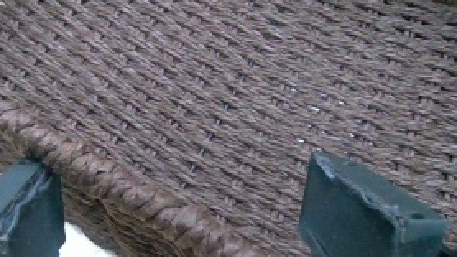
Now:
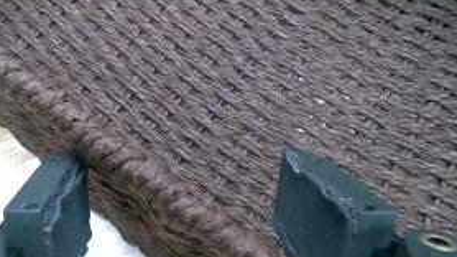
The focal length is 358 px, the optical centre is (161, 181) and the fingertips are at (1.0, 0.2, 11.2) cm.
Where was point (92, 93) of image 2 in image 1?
[87, 127]
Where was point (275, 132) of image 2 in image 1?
[276, 146]
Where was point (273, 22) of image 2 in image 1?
[258, 36]
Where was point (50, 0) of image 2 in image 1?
[32, 39]
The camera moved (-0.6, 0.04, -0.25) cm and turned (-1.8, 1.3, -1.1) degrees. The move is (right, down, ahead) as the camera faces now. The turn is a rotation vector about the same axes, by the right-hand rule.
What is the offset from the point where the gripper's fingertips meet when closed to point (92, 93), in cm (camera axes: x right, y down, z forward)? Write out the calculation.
Same point in image 1: (87, 127)
Lens distortion: too large to triangulate
Depth by eye ≈ 20.9 cm
Right of the camera = (x − centre x) × depth ÷ focal length = (92 − 161) × 20.9 ÷ 358 = -4.0 cm
Down from the camera = (y − centre y) × depth ÷ focal length = (93 − 181) × 20.9 ÷ 358 = -5.1 cm
From the fingertips = (right, down, depth) − fingertips = (-4.0, -5.1, 20.9) − (1.0, 0.2, 11.2) = (-5.0, -5.3, 9.7) cm
If I closed now, would that point be between the fingertips? no
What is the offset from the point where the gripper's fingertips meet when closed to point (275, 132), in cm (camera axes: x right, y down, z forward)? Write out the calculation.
Same point in image 1: (276, 146)
Lens distortion: small
Corrected for the turn = (276, 146) rotated by (1.8, -1.3, 1.1) degrees = (268, 137)
Shift in x = 268 − 275 = -7 px, too small to triangulate
Depth by eye ≈ 20.1 cm
Right of the camera = (x − centre x) × depth ÷ focal length = (275 − 161) × 20.1 ÷ 358 = 6.4 cm
Down from the camera = (y − centre y) × depth ÷ focal length = (132 − 181) × 20.1 ÷ 358 = -2.8 cm
From the fingertips = (right, down, depth) − fingertips = (6.4, -2.8, 20.1) − (1.0, 0.2, 11.2) = (5.4, -3.0, 8.9) cm
If I closed now, would that point be between the fingertips? no
